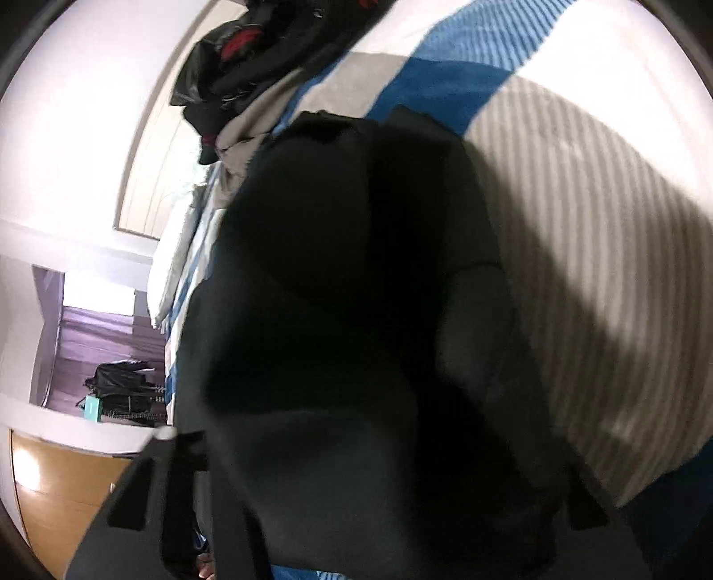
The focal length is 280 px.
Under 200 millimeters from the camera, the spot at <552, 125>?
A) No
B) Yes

B)

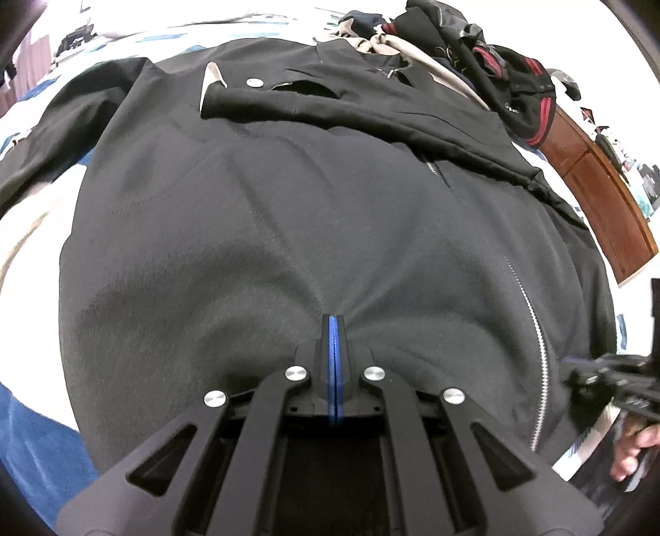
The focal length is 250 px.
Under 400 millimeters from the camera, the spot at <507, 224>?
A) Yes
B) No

A)

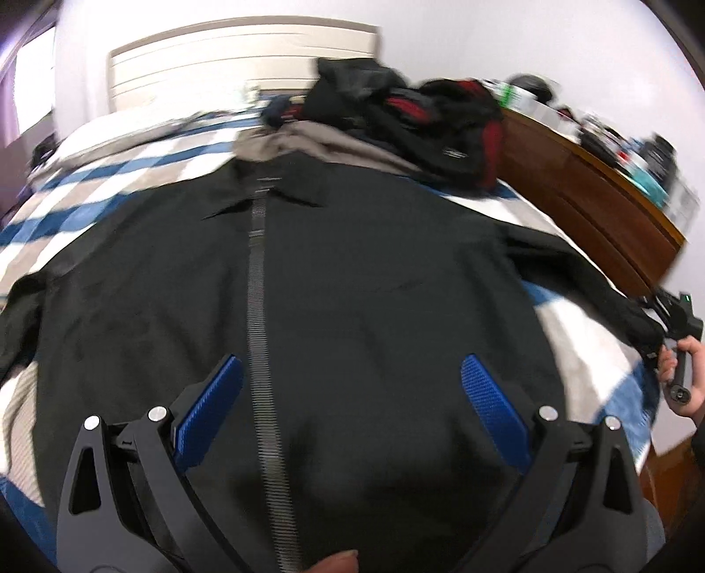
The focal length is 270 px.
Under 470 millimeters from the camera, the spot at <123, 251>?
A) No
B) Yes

B)

